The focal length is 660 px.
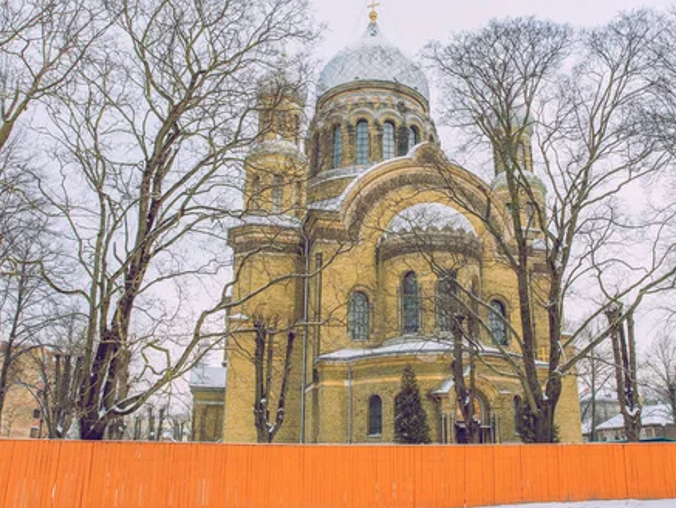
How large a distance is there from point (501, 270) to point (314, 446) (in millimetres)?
15652

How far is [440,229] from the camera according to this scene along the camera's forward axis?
75.5 ft

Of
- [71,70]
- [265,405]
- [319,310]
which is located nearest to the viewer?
[71,70]

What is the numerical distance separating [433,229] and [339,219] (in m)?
4.19

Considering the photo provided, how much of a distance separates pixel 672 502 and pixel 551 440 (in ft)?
8.21

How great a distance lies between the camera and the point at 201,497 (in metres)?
11.4

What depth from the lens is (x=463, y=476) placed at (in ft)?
41.6

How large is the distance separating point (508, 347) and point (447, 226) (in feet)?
16.7

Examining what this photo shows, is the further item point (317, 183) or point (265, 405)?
point (317, 183)

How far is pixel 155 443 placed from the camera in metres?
11.6

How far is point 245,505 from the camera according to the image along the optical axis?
37.8 ft

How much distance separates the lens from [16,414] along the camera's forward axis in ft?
168

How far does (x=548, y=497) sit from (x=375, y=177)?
51.4ft

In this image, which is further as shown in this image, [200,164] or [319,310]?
[319,310]

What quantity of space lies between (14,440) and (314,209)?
14675 mm

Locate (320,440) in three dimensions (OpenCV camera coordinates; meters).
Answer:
(-0.55, 6.18, 22.15)

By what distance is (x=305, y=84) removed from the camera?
1269cm

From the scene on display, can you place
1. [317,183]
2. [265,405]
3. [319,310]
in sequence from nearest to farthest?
[265,405] < [319,310] < [317,183]

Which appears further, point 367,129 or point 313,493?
point 367,129

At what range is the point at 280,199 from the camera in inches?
1021

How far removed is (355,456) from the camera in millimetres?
12217

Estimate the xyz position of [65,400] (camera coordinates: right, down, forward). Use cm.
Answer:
(-857, 461, 2165)

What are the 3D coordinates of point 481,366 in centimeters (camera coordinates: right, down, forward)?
(477, 371, 2171)
